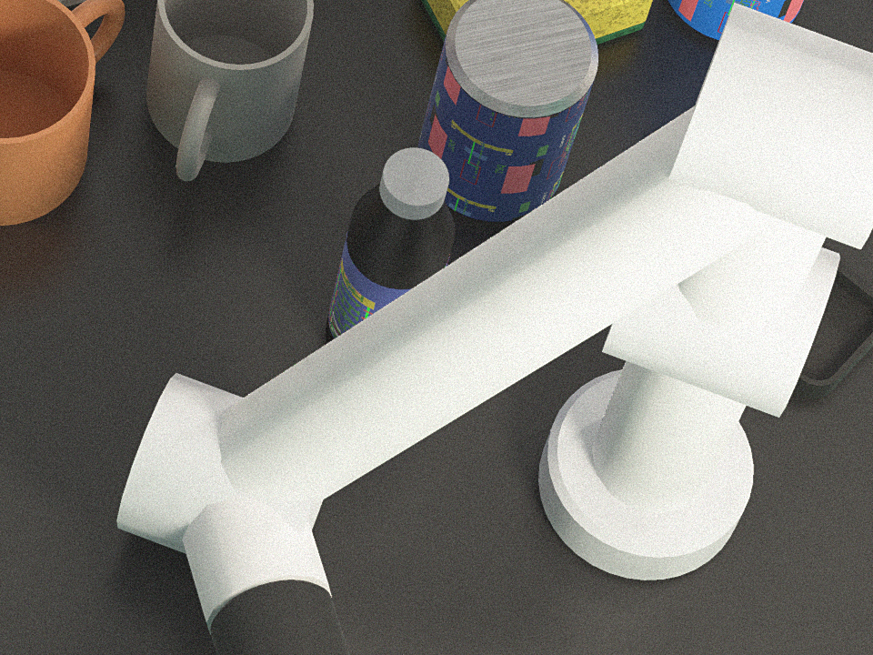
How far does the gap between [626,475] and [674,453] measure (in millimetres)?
41

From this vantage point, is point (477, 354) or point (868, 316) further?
point (868, 316)

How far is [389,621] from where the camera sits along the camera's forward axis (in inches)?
65.37

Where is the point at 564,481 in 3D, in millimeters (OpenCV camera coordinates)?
(60, 73, 1668)

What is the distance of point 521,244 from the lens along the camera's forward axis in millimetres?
1481

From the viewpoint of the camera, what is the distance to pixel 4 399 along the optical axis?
168.6cm

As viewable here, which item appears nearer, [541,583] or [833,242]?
[541,583]

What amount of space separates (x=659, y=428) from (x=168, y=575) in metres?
0.24

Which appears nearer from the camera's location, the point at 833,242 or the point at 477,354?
the point at 477,354

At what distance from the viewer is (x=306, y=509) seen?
5.213ft

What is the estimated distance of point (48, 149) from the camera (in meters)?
1.68

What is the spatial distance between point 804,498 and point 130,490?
0.34 metres

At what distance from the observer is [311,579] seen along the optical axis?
157.8 cm

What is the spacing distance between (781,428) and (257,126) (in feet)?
0.97

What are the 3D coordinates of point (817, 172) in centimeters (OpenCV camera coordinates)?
(15.0, -6.1, 139.0)

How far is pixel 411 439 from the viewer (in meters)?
1.56

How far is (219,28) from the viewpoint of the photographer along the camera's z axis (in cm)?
178.7
